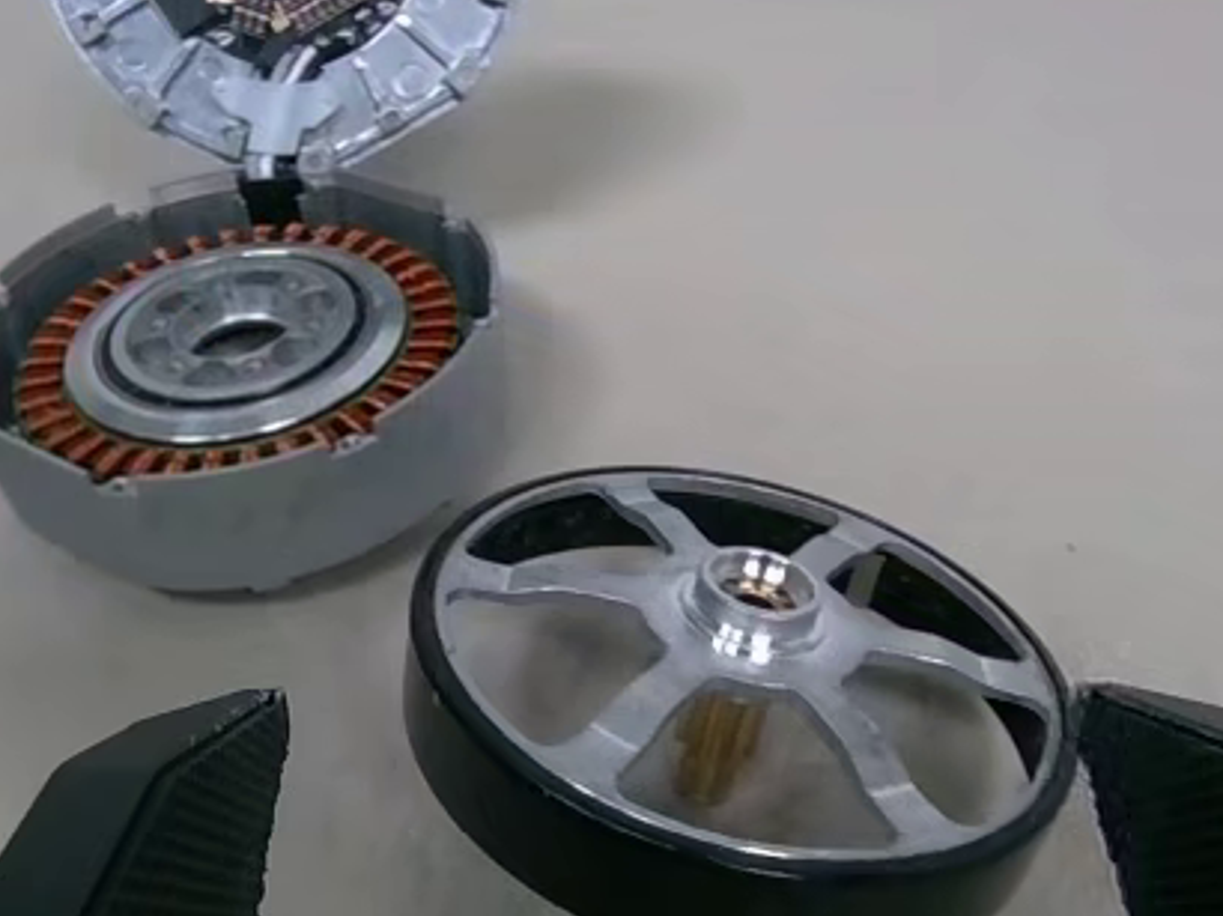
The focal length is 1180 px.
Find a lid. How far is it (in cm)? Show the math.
Position in the image: (281, 25)
Edge pixels: (67, 26), (502, 26)
Size in the image = 502 - 67 = 435 px
Physical size ≈ 8.3 cm
Distance from the camera = focal length · physical size / size in the image = 1180 · 8.3 / 435 = 22.5 cm
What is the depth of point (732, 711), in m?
0.154
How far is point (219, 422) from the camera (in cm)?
18.6
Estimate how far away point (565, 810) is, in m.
0.121
